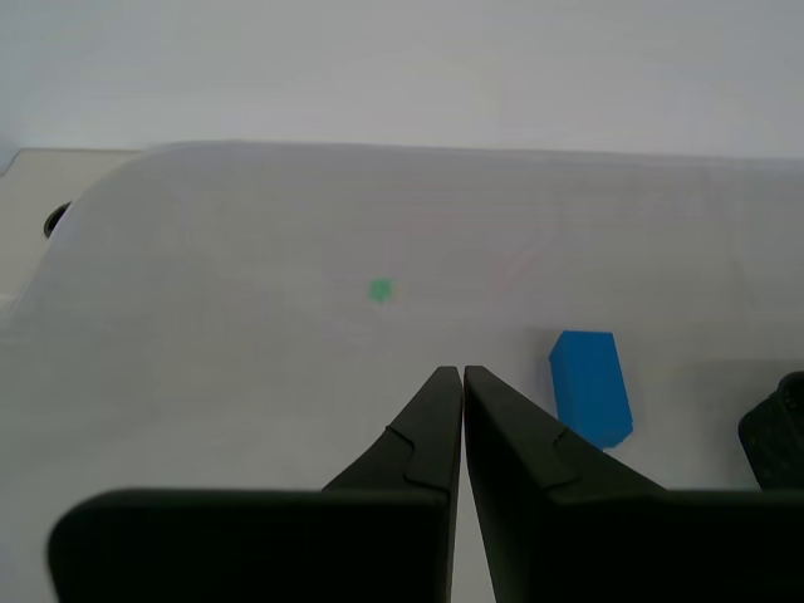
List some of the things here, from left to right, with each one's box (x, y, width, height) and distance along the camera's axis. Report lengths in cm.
1. small green square: [369, 279, 24, 24]; 44.1 cm
2. blue rectangular block: [550, 330, 83, 118]; 35.2 cm

